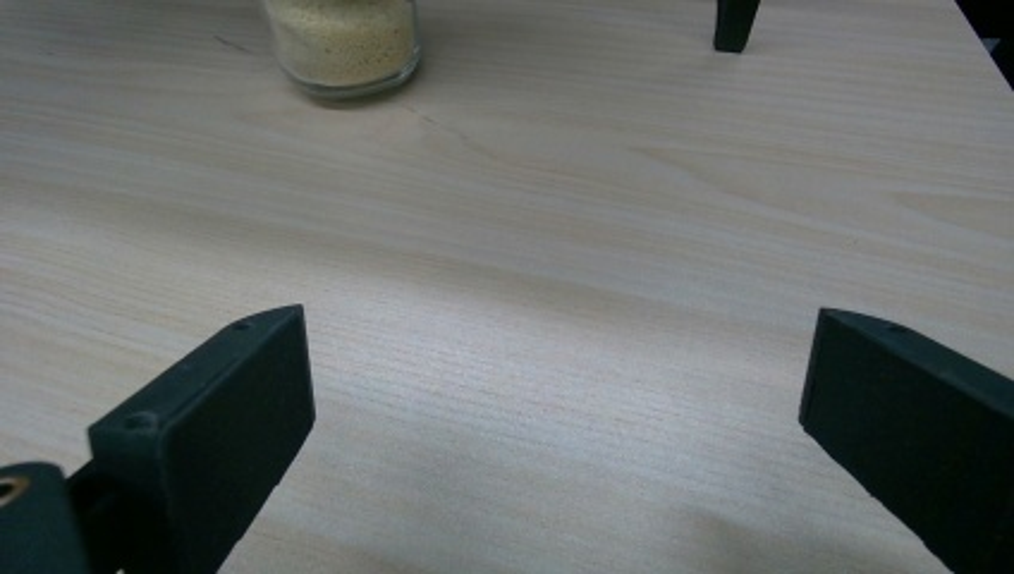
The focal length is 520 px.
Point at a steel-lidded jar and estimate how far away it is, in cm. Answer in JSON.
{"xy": [347, 41], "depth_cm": 26.4}
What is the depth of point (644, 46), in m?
0.329
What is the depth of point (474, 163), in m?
0.253
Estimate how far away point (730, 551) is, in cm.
13.8
